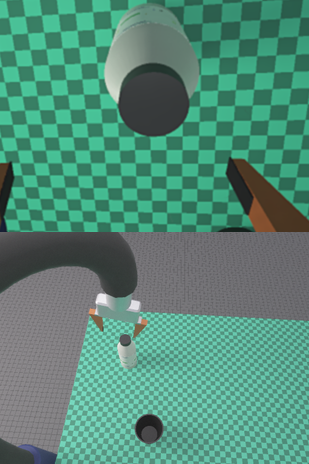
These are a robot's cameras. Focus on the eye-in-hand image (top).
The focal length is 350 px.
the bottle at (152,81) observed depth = 14.4 centimeters
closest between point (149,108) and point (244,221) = Point (149,108)
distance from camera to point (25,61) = 27.3 centimeters
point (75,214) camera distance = 34.2 centimeters
